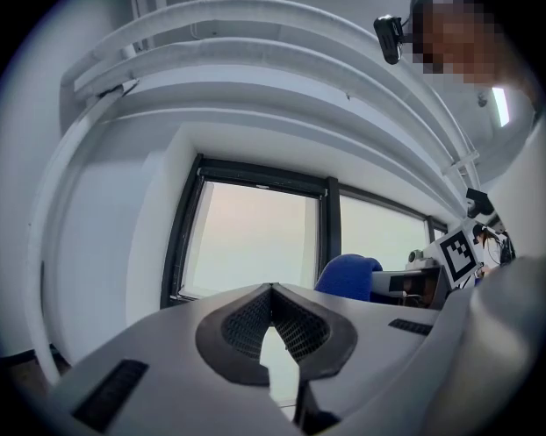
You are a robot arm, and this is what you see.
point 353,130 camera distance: 695 mm
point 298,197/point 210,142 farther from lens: point 298,197
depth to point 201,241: 729 mm
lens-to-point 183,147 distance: 580 mm
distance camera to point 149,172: 416 mm
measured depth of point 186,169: 674 mm
